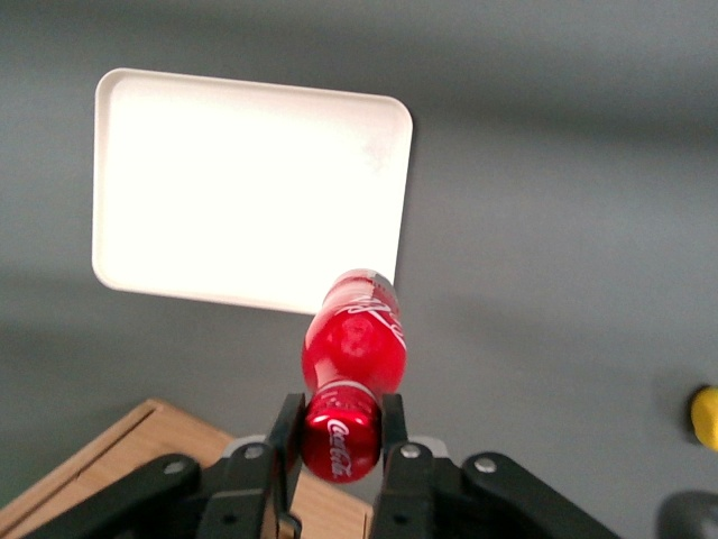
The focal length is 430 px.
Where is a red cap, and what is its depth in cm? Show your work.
Pixel: (342, 420)
Opposite edges: (341, 382), (341, 482)
Size in pixels = 482 - 382 = 100 px
Actual size ≈ 3.0 cm
Depth = focal length · actual size / size in pixels = 430 · 3.0 / 100 = 12.9 cm
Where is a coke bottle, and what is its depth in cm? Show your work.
Pixel: (355, 348)
Opposite edges: (304, 376), (402, 376)
Size in pixels = 402 - 304 = 98 px
Actual size ≈ 4.2 cm
Depth = focal length · actual size / size in pixels = 430 · 4.2 / 98 = 18.4 cm
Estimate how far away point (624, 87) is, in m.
0.494
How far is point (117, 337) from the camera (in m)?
0.561
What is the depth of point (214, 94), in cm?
51.0
